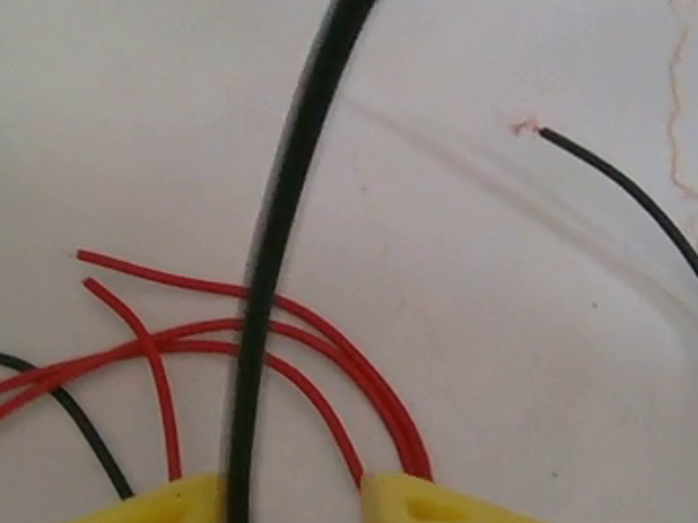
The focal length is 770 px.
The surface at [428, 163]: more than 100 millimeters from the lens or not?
yes
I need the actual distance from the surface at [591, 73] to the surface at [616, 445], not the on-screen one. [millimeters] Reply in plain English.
Best guess: 119 millimeters.
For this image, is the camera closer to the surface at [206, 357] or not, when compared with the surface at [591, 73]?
yes
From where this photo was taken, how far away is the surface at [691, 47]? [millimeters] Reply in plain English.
Estimated at 257 millimeters.
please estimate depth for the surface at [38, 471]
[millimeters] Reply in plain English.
It's roughly 194 millimeters from the lens.
